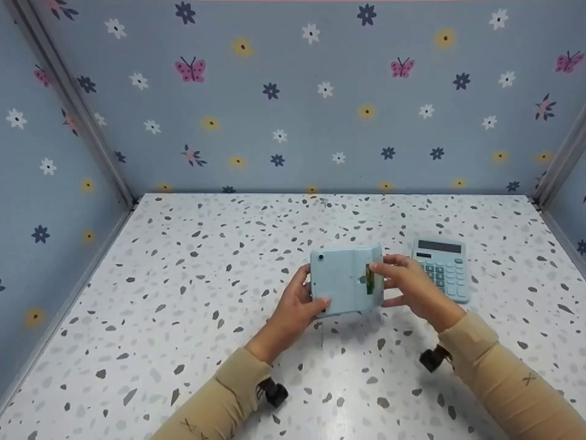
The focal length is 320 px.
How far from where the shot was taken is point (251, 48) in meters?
0.703

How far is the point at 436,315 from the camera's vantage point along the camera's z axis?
46.6cm

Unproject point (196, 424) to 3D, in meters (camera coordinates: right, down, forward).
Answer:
(-0.122, 0.264, 0.432)

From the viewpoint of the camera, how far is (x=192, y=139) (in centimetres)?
86.8

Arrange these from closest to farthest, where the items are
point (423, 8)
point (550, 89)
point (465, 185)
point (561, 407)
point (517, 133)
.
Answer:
point (561, 407), point (423, 8), point (550, 89), point (517, 133), point (465, 185)

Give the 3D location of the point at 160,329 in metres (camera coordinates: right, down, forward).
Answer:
(-0.251, 0.211, 0.658)

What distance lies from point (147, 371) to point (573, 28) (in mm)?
1063

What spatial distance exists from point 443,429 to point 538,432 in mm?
149

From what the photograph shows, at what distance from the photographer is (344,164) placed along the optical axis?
862 millimetres

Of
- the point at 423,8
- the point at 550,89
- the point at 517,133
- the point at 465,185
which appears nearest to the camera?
the point at 423,8

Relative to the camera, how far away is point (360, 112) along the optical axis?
76.5cm

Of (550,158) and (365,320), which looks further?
(550,158)

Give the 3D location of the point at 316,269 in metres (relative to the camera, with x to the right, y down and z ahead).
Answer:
(0.042, 0.084, 0.546)

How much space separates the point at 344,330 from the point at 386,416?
6.42 inches

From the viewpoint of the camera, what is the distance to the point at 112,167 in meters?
0.910

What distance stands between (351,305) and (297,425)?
20.4 centimetres

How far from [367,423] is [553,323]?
1.399 feet

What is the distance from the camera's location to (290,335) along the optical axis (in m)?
0.505

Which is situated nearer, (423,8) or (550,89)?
(423,8)

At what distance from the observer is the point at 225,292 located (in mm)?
707

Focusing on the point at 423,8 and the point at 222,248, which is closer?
the point at 423,8

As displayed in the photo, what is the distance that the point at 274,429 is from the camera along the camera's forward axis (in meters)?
0.506

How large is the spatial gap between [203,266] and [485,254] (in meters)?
0.663
